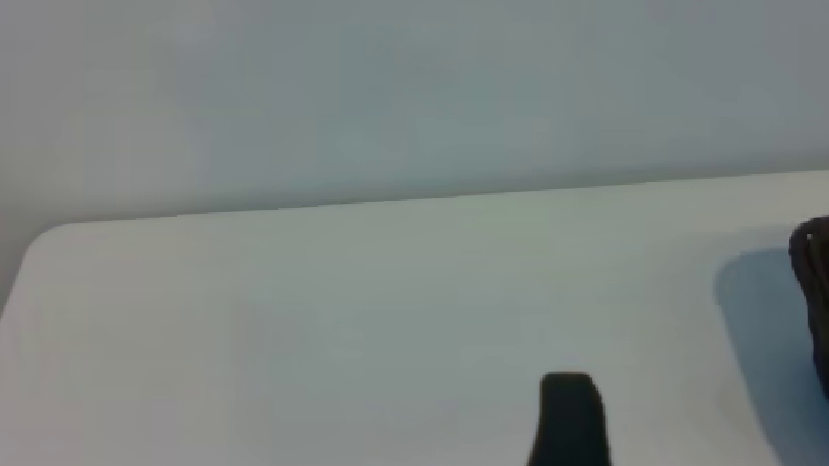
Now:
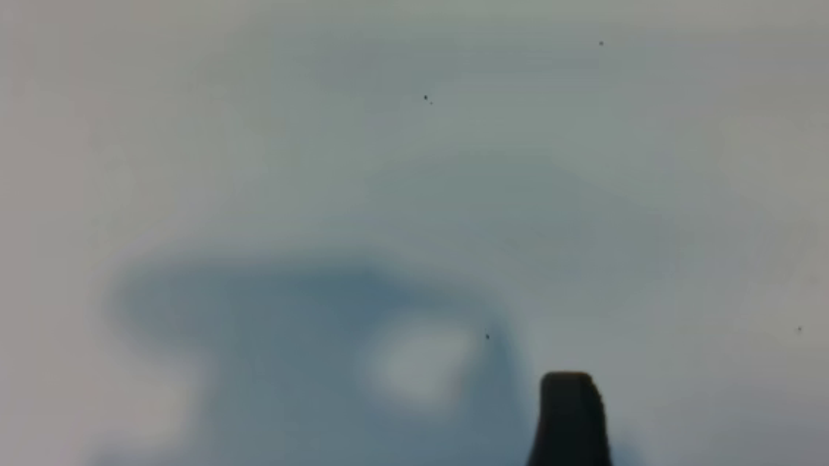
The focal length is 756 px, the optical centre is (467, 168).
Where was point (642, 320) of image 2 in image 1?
out of view
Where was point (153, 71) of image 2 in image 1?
out of view
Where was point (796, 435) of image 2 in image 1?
out of view
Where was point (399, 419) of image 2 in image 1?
out of view
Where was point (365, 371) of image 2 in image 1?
out of view
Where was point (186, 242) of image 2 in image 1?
out of view
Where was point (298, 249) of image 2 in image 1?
out of view
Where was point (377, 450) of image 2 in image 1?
out of view
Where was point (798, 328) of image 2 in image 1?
out of view
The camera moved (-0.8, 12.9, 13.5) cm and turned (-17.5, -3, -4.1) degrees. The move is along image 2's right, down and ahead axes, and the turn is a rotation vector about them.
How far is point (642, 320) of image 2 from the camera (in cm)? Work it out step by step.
Match in image 1: out of view, so can't triangulate
Estimated depth ≈ 29.7 cm
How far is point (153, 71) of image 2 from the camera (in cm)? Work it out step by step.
Match in image 1: out of view, so can't triangulate
Estimated depth ≈ 32.4 cm
